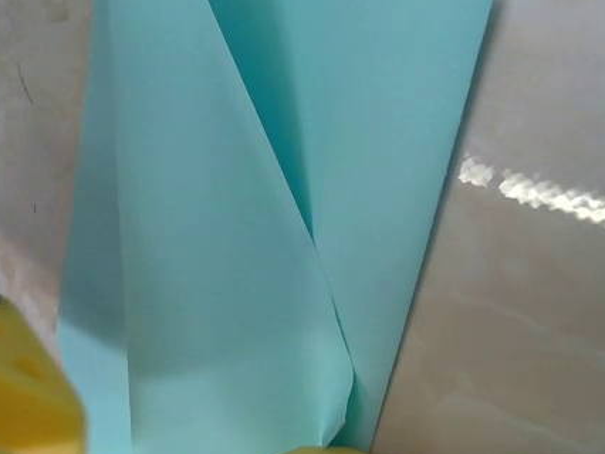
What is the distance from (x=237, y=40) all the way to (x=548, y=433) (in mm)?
77

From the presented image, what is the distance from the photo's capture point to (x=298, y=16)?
9.0cm

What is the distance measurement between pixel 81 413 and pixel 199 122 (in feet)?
0.173

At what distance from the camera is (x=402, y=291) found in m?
0.080

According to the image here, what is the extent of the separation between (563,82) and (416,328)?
3.7 centimetres

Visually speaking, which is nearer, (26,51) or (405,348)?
(405,348)

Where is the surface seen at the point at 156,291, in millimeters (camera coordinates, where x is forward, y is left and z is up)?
(111, 29, -13)

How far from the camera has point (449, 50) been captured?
0.243 ft

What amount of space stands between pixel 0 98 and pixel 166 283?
9.0 cm

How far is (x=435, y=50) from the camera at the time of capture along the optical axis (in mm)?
75

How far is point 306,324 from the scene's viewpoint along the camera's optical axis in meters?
0.089

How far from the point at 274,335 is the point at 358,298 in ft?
0.055

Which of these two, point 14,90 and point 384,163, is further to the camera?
point 14,90

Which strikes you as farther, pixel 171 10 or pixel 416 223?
pixel 171 10

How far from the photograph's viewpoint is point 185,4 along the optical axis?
0.100 metres

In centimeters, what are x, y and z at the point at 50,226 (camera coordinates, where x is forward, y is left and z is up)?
(14.7, 6.5, 0.0)

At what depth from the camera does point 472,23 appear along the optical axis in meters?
0.072

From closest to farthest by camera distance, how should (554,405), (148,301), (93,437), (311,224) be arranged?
(554,405), (311,224), (148,301), (93,437)

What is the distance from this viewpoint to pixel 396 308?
81 millimetres

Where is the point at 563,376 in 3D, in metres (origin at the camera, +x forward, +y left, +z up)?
(0.066, -0.032, -0.018)

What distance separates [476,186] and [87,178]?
96 mm

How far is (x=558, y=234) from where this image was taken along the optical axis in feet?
0.217

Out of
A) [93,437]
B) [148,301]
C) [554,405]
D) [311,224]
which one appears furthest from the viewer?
[93,437]
